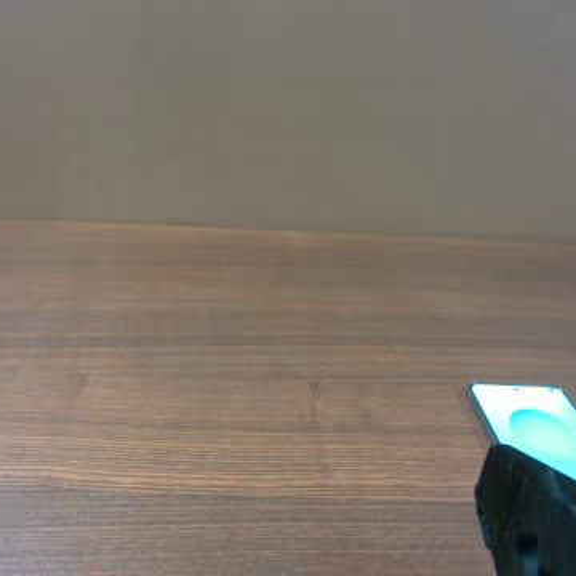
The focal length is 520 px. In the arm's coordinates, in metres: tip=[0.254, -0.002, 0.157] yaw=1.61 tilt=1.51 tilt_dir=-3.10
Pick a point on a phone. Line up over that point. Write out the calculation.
Phone: at (530, 418)
Where the gripper would land: below the picture
Offset right in the picture ≈ 0.214 m
Offset up in the picture ≈ 0.199 m
Picture right, in the arm's axes = (cos(yaw), sin(yaw)) = (cos(1.61), sin(1.61)) = (-0.039, 0.999)
Picture up, in the arm's axes = (-sin(yaw), cos(yaw)) = (-0.999, -0.039)
Move = offset right × picture right + offset up × picture up = 0.214 × (-0.039, 0.999) + 0.199 × (-0.999, -0.039) = (-0.207, 0.206) m
Target = tip + move = (0.254, -0.002) + (-0.207, 0.206) = (0.047, 0.204) m
Distance to move = √((-0.207)² + 0.206²) = 0.292 m
Lined up to begin with (within 0.02 m)? 0.292 ≥ 0.02, so no
